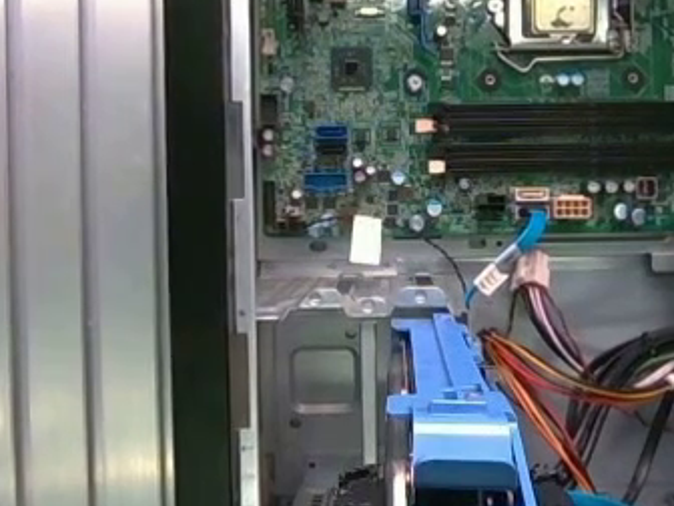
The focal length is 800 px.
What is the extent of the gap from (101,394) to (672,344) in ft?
0.983

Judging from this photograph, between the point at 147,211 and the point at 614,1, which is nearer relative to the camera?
the point at 614,1

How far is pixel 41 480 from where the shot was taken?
454mm

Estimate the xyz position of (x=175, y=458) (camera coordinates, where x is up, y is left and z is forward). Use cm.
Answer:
(-6.7, 5.2, 26.8)

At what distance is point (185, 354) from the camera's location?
26.5 centimetres

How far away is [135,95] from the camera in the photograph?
43.8 centimetres

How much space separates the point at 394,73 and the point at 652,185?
0.147 meters

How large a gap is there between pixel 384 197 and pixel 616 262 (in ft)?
0.426

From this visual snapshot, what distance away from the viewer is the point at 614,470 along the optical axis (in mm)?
426

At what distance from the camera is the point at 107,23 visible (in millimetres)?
436

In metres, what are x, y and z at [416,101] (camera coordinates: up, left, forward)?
(0.079, -0.042, 0.409)

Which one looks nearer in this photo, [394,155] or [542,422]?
[542,422]

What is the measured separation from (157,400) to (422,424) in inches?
13.11

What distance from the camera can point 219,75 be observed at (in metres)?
0.258

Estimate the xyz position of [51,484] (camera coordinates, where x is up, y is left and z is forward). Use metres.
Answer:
(-0.126, 0.155, 0.454)

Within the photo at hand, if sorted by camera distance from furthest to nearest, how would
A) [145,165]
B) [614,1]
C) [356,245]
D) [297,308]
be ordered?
[145,165] > [614,1] > [356,245] > [297,308]

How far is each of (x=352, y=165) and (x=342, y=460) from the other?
16.2 cm

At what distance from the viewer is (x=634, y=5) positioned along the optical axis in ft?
1.307

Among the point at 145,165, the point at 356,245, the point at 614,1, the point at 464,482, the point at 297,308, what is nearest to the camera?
the point at 464,482

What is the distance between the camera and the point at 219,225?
0.262 m

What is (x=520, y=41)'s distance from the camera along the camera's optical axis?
40.1 centimetres

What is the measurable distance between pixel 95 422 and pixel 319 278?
161mm
